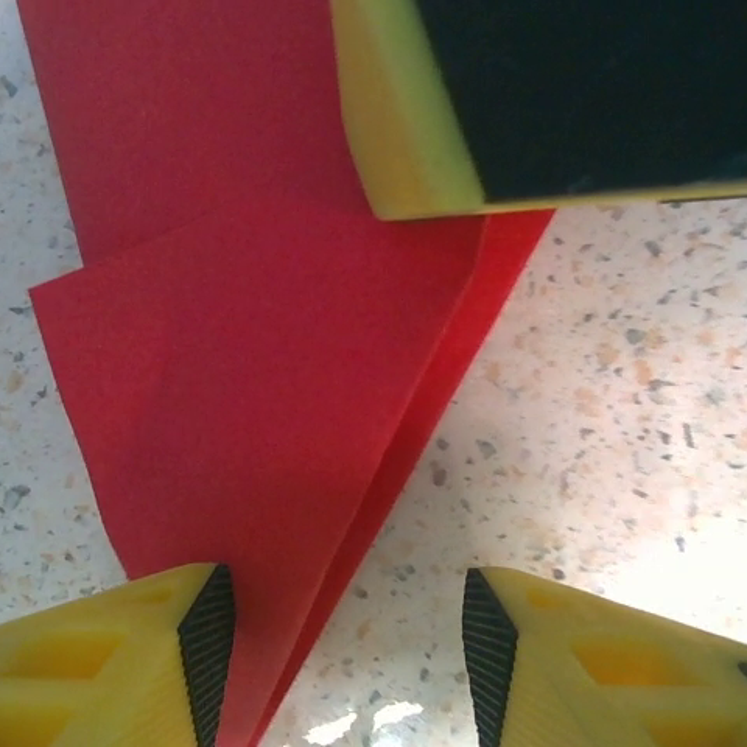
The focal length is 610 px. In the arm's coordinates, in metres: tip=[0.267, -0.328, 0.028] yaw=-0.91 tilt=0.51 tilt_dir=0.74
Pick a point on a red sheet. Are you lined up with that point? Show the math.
Red sheet: pixel (262, 346)
Spot straight below the gripper: (351, 565)
Gap right in the image ≈ -0.015 m
Gap up in the image ≈ 0.039 m
Image right, in the arm's axes = (cos(yaw), sin(yaw)) = (cos(-0.91), sin(-0.91)) = (0.614, -0.790)
Image up, in the arm's axes = (-sin(yaw), cos(yaw)) = (0.790, 0.614)
Move = gap right · image right + gap up · image up = -0.015 · (0.614, -0.790) + 0.039 · (0.790, 0.614) = (0.022, 0.036) m
New position = tip + move = (0.267, -0.328) + (0.022, 0.036) = (0.289, -0.292) m
Length of the move = √(0.022² + 0.036²) = 0.042 m
Lined up (within 0.02 m)? 0.042 ≥ 0.02, so no
